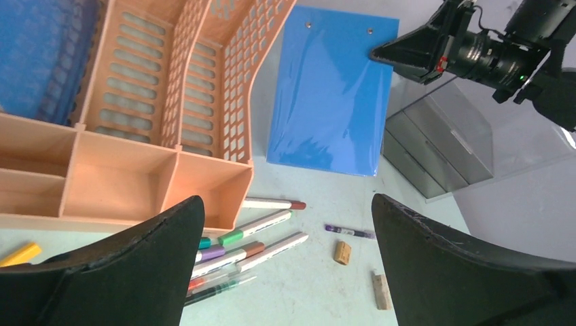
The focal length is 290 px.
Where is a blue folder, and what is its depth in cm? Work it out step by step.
Pixel: (333, 88)
Opposite edges: (278, 83), (388, 98)
Size in pixels = √((388 - 278)² + (98 - 83)²) = 111 px
Physical size ≈ 15.5 cm
Depth = focal length · physical size / size in pixels = 290 · 15.5 / 111 = 40.5 cm
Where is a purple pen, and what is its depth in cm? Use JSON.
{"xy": [335, 229], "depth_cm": 48.4}
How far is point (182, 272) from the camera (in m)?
0.118
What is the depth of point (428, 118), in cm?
56.1
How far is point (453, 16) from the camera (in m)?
0.374
